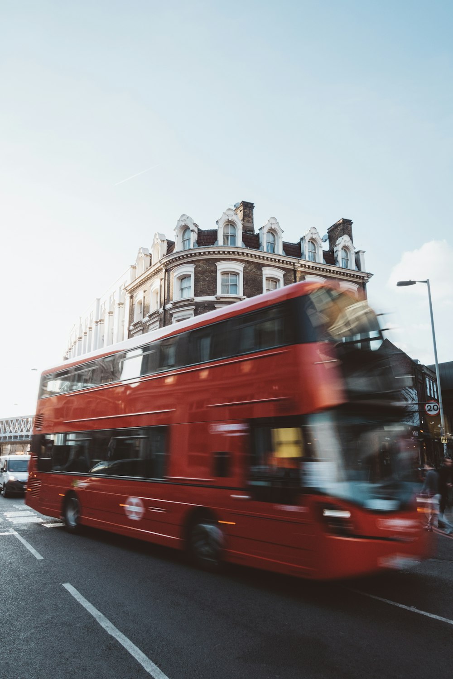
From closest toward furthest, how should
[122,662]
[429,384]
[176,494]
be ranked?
[122,662]
[176,494]
[429,384]

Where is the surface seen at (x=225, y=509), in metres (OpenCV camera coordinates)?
(-0.02, 2.56, 6.84)

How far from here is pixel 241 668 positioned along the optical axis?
12.7ft

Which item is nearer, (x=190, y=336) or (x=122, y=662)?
(x=122, y=662)

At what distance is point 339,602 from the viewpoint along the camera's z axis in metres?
5.67

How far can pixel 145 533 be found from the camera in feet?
27.5

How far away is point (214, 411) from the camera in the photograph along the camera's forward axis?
7238mm

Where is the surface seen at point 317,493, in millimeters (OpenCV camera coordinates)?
(1110, 1871, 5543)

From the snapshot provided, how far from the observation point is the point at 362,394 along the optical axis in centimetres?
605

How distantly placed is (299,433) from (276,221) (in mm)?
26731

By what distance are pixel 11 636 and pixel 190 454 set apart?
3572 millimetres

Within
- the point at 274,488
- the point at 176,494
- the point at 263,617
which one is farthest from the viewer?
the point at 176,494

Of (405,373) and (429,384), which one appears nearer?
(405,373)

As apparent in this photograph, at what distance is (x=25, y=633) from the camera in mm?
4621

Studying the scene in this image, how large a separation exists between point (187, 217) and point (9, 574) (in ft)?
83.3

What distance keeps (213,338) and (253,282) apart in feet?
70.1

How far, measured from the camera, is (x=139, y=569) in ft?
24.0

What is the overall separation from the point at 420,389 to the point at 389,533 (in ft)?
129

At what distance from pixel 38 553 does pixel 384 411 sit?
6.78m

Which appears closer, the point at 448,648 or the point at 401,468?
the point at 448,648

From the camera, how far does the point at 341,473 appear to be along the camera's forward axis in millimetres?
5520

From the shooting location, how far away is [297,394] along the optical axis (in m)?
5.97

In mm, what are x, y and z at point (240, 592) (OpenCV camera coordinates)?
(192, 3403, 6129)
